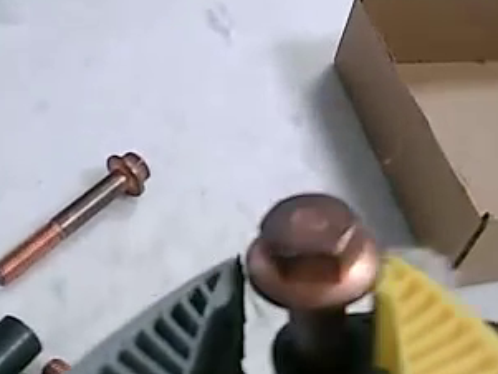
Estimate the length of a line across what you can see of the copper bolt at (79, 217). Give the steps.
Real span ≈ 6.4 cm
Endpoints: (11, 282), (141, 159)
Span in pixels = √((141 − 11)² + (282 − 159)²) = 179 px
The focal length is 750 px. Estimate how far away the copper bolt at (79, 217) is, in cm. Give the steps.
Depth = focal length × real span / span in pixels = 750 × 6.4 / 179 = 26.8 cm
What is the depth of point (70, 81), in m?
0.322
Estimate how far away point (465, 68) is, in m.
0.393
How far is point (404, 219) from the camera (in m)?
0.314
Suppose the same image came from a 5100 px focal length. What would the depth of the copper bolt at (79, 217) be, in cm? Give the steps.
Depth = focal length × real span / span in pixels = 5100 × 6.4 / 179 = 182.3 cm
